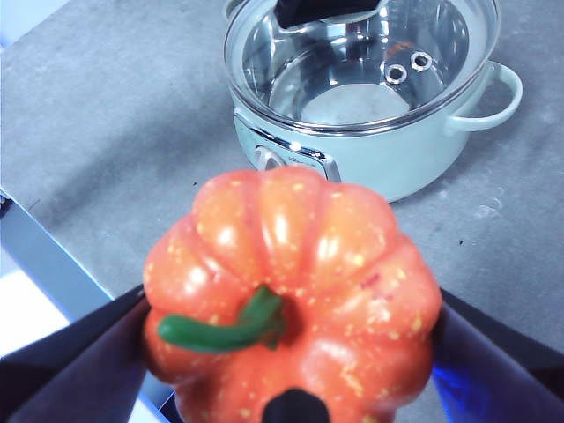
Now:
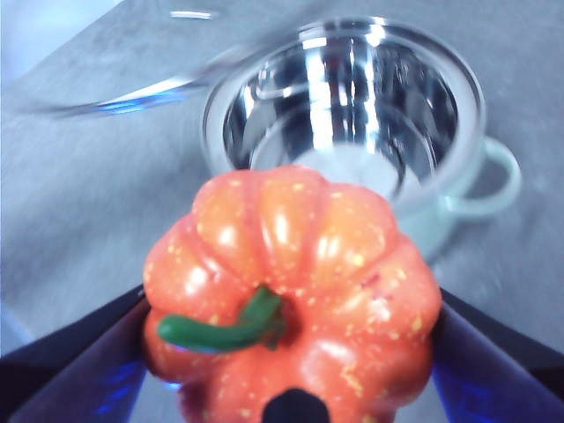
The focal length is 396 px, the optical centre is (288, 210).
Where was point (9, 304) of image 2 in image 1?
[52, 226]
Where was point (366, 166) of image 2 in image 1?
[379, 97]
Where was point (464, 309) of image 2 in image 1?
on the gripper
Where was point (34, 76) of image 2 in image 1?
[60, 23]
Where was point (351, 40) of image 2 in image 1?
out of view
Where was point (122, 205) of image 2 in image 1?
[149, 140]
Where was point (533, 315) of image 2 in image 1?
[532, 230]
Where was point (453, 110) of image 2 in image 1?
[463, 35]
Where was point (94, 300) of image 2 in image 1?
[129, 221]
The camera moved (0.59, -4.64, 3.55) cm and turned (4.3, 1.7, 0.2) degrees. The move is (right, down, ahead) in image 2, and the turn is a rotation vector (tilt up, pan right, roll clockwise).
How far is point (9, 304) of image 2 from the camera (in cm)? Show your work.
In image 1: (52, 226)
Lens distortion: small
With the camera's turn undone = (52, 226) rotated by (-4.3, -1.7, -0.2) degrees = (34, 257)
Disparity in y = 257 − 304 = -47 px
Pixels from centre = 257 − 210 = 47 px
Depth = (focal length × move down − pixels from centre × move ahead) ÷ disparity = (396 × (-4.64) − 47 × 3.55) ÷ (-47) = (-1837.44 − 166.85) ÷ (-47) = -2004.29 ÷ (-47) = 42.6 cm
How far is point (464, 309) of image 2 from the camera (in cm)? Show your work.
In image 1: it moves with the camera, so can't triangulate
Depth by eye ≈ 10.8 cm
